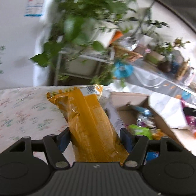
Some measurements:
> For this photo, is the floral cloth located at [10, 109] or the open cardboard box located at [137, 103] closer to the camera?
The floral cloth.
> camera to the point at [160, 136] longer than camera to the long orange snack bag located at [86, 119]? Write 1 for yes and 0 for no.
1
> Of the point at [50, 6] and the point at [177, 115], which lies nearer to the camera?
The point at [50, 6].
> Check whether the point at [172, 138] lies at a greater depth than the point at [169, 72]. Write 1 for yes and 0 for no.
0
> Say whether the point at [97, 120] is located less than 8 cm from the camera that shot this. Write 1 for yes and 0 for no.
0
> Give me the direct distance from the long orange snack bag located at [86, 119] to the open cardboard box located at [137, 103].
Approx. 37.6 cm.
